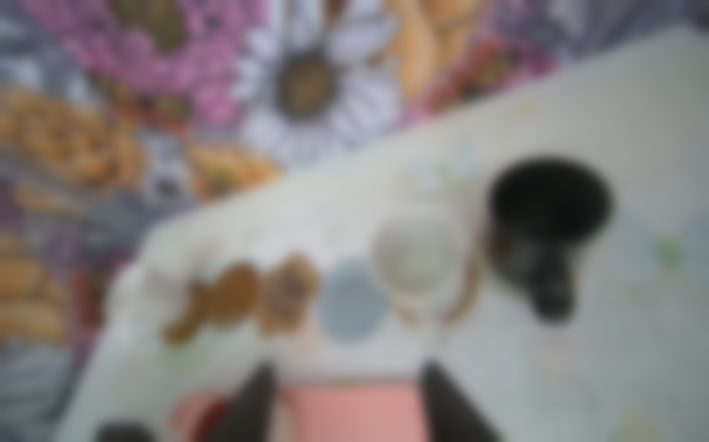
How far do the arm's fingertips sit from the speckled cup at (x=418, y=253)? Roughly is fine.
240 mm.
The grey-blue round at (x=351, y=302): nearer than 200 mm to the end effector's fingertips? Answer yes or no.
No.
